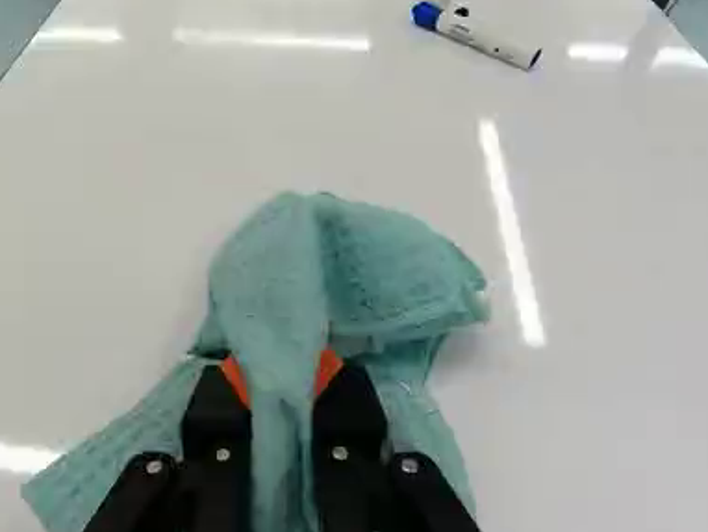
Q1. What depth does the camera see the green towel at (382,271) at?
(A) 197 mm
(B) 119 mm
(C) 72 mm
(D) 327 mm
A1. A

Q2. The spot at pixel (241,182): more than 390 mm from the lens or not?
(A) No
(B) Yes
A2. A

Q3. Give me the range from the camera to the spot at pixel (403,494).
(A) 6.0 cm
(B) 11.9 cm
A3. B

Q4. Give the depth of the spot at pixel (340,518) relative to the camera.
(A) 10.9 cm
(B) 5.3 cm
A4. A

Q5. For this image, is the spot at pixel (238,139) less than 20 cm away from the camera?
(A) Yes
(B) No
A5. B

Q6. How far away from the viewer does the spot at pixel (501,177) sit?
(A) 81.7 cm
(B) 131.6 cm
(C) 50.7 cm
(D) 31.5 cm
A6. D

